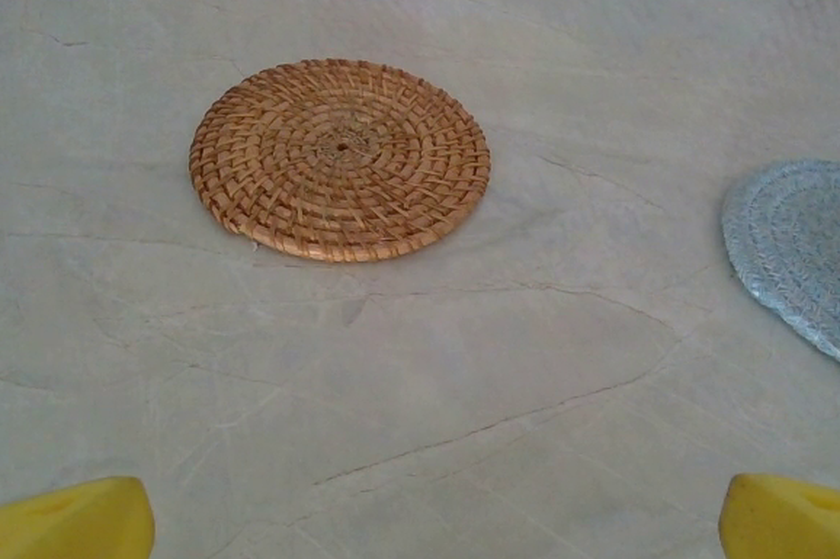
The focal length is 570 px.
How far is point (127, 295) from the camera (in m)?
0.166
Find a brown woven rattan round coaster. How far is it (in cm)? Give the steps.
Location: (340, 158)
Edge pixels: (188, 161), (490, 161)
Apparent span = 490 - 188 = 302 px
Real span ≈ 10.7 cm
Distance = focal length × real span / apparent span = 570 × 10.7 / 302 = 20.2 cm
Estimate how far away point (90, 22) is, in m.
0.245
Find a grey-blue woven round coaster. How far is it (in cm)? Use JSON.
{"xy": [824, 263], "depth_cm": 19.9}
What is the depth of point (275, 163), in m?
0.199
